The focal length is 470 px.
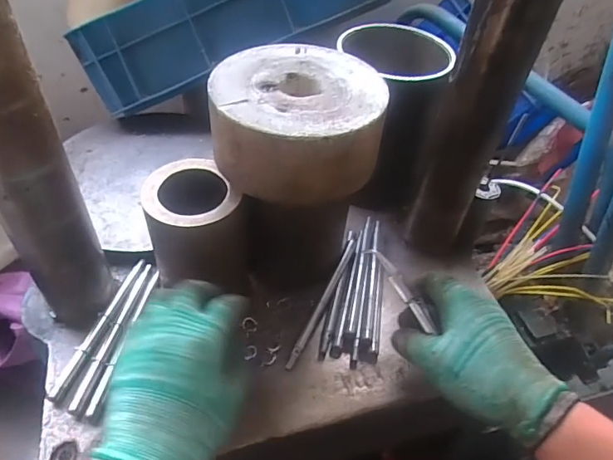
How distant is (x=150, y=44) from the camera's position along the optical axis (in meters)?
0.609

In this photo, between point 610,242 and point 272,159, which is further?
point 610,242

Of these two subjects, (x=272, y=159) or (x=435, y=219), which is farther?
(x=435, y=219)

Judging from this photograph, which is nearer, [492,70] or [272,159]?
[272,159]

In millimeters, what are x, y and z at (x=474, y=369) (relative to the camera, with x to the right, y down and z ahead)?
(120, 99, 334)

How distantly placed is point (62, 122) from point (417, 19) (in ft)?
2.350

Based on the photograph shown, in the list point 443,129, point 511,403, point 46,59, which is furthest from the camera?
point 46,59

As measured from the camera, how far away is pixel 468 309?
1.183ft

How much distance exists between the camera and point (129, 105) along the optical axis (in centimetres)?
63.2

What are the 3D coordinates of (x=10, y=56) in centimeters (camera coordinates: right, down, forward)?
(-18.3, -10.8, 29.0)

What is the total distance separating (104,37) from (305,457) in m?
0.663

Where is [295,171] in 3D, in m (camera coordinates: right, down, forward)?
(-0.008, -0.044, 0.352)

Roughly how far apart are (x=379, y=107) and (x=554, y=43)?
3.756 feet

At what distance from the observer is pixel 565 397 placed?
1.042 feet

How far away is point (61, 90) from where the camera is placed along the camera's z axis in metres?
0.911

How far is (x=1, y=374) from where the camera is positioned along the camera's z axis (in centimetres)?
80.5

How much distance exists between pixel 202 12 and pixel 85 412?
1.591 ft

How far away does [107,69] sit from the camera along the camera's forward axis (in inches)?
24.02

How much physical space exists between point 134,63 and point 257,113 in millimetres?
347

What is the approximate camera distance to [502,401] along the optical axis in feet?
1.062

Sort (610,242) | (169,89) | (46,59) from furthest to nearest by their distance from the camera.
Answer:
1. (46,59)
2. (169,89)
3. (610,242)

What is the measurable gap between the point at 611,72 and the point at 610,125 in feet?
0.185

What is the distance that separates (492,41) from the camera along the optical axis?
385 mm
